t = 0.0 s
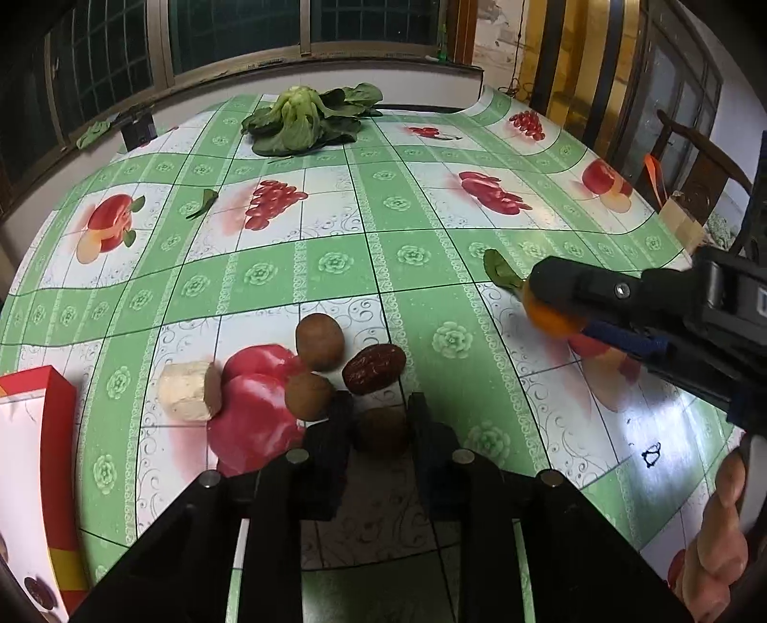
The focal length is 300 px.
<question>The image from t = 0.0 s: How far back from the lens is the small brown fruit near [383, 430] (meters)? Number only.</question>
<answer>0.110</answer>
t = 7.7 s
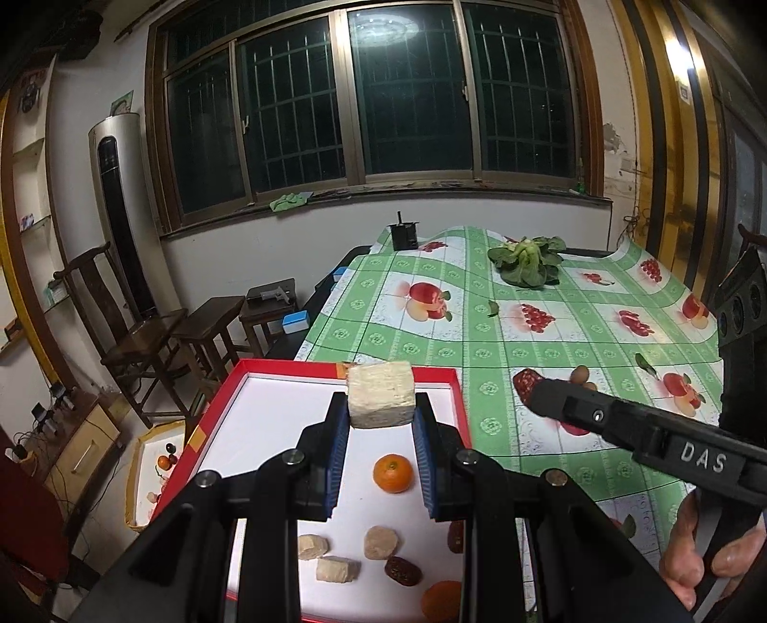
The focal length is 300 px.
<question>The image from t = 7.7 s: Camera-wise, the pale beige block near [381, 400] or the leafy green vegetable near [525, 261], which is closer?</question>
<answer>pale beige block</answer>
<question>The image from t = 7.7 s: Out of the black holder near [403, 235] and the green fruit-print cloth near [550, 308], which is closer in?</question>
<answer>green fruit-print cloth</answer>
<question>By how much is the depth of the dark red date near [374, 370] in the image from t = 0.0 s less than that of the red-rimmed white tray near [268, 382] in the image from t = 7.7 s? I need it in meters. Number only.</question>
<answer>0.212</answer>
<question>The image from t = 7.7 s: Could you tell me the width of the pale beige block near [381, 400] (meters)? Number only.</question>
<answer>0.025</answer>
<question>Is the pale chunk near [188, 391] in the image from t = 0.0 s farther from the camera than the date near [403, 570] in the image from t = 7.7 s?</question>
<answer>no</answer>
